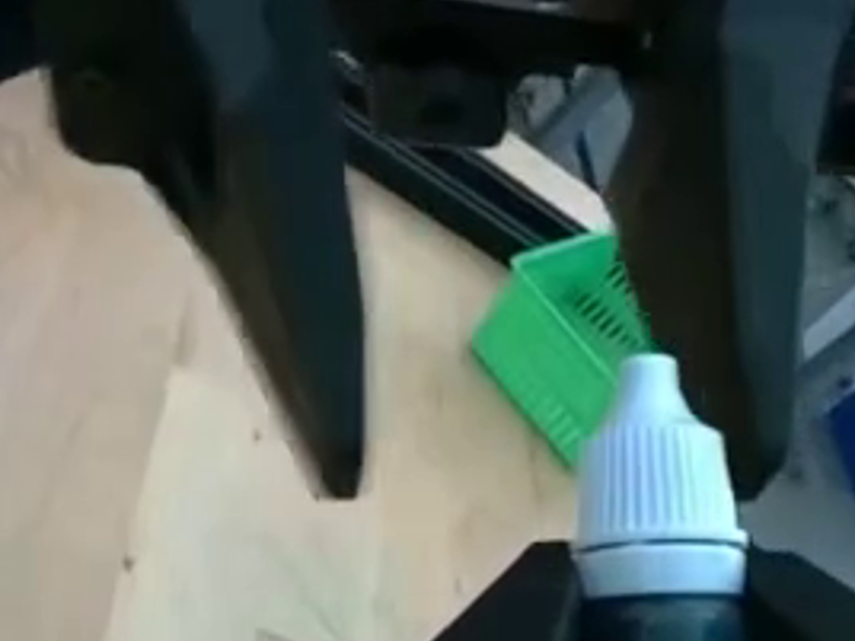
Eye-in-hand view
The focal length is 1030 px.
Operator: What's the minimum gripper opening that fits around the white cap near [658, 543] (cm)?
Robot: About 1.5 cm, judging by the image.
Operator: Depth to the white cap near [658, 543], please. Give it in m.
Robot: Roughly 0.099 m from the viewpoint.
